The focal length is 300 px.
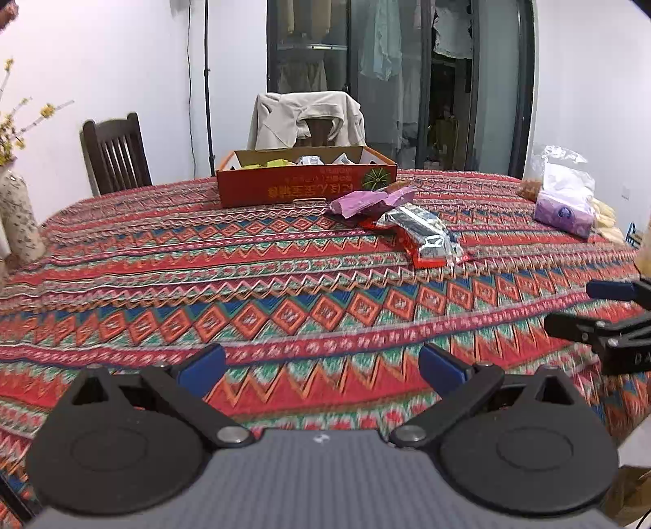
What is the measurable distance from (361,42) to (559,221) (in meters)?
1.969

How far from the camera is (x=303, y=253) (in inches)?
14.90

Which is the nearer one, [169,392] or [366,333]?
[169,392]

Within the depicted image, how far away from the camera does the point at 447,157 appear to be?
11.427 feet

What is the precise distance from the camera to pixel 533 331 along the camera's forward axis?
248 mm

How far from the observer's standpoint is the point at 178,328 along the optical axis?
0.256 metres

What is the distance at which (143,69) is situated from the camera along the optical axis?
94.5 cm

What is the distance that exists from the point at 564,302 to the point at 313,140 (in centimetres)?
127.2

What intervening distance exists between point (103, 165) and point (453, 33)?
3173mm

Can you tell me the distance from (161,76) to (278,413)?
162.4 centimetres

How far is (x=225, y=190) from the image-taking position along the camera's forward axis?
505mm

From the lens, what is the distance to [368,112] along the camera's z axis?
2051 millimetres

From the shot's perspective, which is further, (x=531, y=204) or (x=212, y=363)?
(x=531, y=204)

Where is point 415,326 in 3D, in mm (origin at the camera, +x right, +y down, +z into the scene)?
(84, 49, 264)

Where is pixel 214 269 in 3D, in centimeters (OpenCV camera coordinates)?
(-12.8, -0.2, 34.3)

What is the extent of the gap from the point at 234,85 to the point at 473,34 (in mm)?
1960

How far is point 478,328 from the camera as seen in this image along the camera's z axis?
10.13 inches

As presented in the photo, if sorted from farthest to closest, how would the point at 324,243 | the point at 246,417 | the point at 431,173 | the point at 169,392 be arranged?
1. the point at 431,173
2. the point at 324,243
3. the point at 246,417
4. the point at 169,392

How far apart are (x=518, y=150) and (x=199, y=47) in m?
2.693

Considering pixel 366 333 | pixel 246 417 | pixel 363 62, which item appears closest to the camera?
pixel 246 417

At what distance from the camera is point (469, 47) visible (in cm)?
217.7

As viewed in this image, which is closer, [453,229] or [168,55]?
[453,229]

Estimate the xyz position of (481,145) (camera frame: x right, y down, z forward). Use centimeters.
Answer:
(137.7, -110.1, 222.4)
